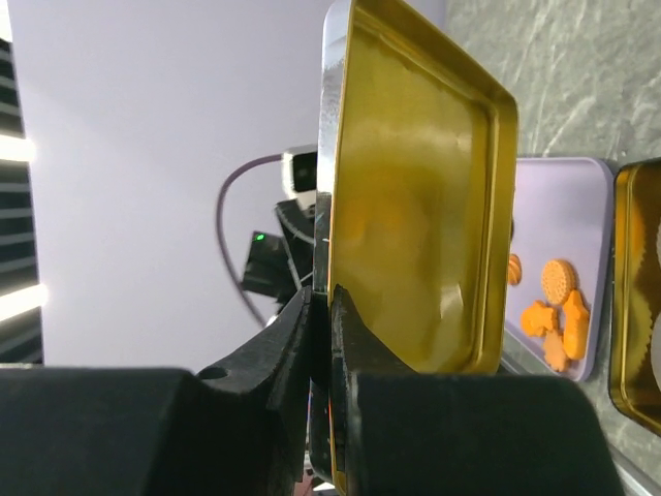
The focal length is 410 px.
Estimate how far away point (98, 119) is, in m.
0.815
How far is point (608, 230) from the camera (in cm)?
34.4
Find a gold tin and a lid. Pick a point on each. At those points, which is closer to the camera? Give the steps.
Gold tin: pixel (636, 284), depth ≈ 27.9 cm
Lid: pixel (418, 123), depth ≈ 19.4 cm
Depths: 19.4 < 27.9
Closer to the camera: lid
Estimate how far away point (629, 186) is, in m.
0.271
